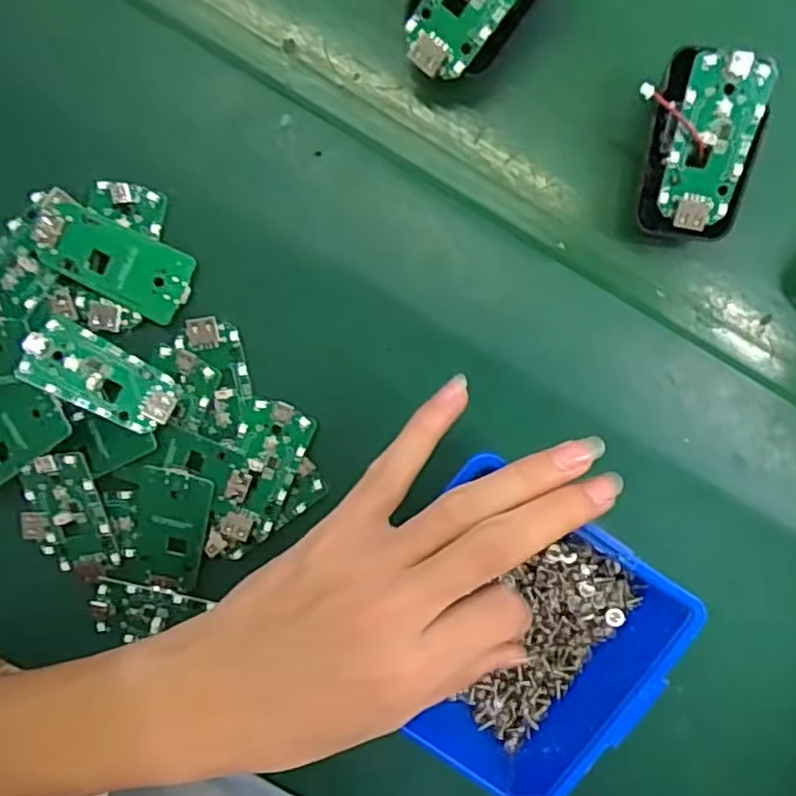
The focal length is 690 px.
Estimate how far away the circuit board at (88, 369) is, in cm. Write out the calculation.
Opposite edges: (22, 339), (173, 412)
Actual size: about 7.2 cm
Size in pixels = sqrt((173 - 22)^2 + (412 - 339)^2) = 168 px
Depth = focal length * actual size / size in pixels = 690 * 7.2 / 168 = 29.6 cm
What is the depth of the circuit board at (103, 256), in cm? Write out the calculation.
Opposite edges: (33, 223), (189, 297)
Actual size: about 7.4 cm
Size in pixels = sqrt((189 - 33)^2 + (297 - 223)^2) = 173 px
Depth = focal length * actual size / size in pixels = 690 * 7.4 / 173 = 29.5 cm
